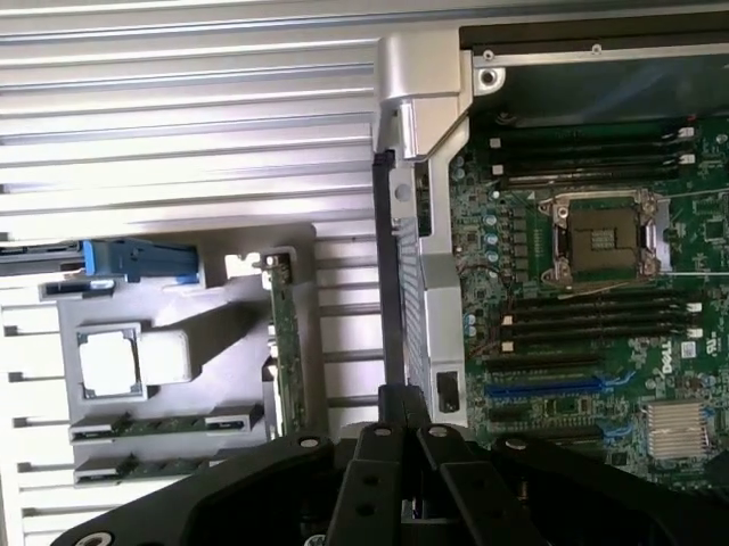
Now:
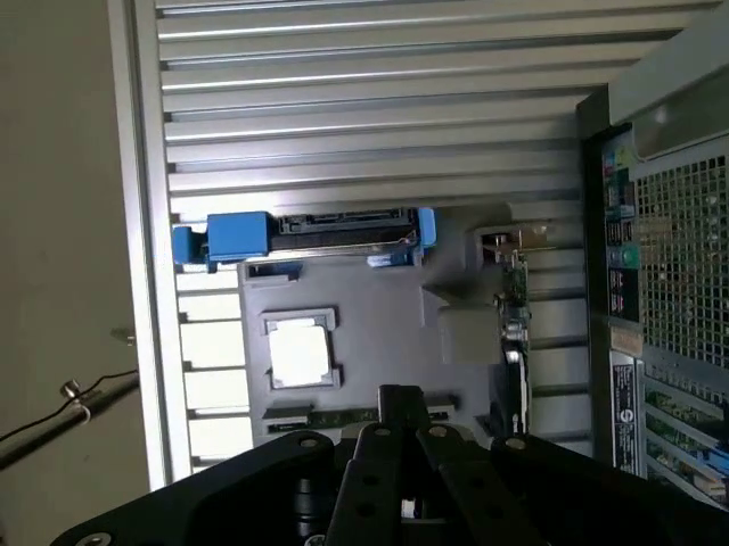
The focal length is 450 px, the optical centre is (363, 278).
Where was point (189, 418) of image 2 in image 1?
[15, 426]
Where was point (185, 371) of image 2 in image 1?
[11, 381]
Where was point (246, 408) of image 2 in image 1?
[66, 417]
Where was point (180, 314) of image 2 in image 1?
[7, 327]
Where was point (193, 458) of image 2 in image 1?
[21, 465]
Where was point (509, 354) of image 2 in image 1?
[270, 369]
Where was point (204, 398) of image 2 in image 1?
[26, 407]
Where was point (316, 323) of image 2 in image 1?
[124, 337]
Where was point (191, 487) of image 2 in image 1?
on the gripper
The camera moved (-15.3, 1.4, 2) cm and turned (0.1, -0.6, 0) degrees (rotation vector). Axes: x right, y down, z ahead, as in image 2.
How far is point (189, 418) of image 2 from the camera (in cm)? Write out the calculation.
In image 1: (15, 426)
Lens distortion: small
Without the rotation = (15, 426) rotated by (-0.1, 0.6, 0) degrees = (22, 426)
Disparity in x = 22 - 189 = -167 px
Pixels from centre = 22 - 363 = -341 px
Depth = (focal length * move right - pixels from centre * move ahead) / disparity = (450 * (-15.3) - (-341) * 2) / (-167) = (-6885 - (-682)) / (-167) = -6203 / (-167) = 37.1 cm
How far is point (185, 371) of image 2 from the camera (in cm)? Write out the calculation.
In image 1: (11, 381)
Lens distortion: small
Without the rotation = (11, 381) rotated by (-0.1, 0.6, 0) degrees = (18, 381)
Disparity in x = 18 - 185 = -167 px
Pixels from centre = 18 - 363 = -345 px
Depth = (focal length * move right - pixels from centre * move ahead) / disparity = (450 * (-15.3) - (-345) * 2) / (-167) = (-6885 - (-690)) / (-167) = -6195 / (-167) = 37.1 cm
